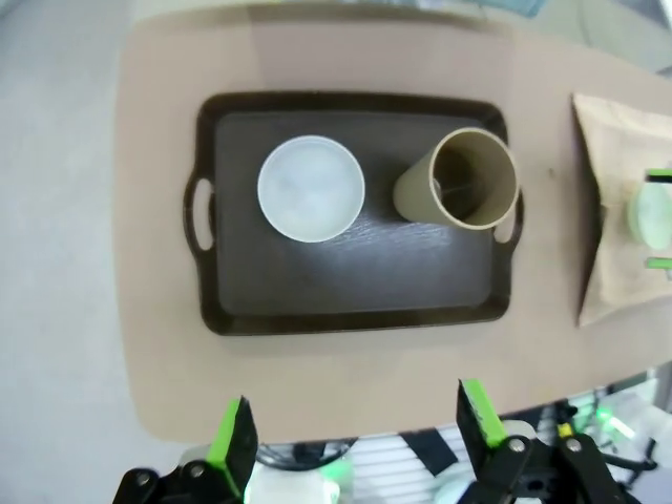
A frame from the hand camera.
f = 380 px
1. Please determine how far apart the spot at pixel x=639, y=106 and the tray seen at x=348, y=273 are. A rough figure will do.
~75 cm
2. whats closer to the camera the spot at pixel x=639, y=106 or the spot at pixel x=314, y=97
the spot at pixel x=314, y=97
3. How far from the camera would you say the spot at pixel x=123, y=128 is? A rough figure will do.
~40 cm
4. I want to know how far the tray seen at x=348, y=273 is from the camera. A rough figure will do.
~47 cm
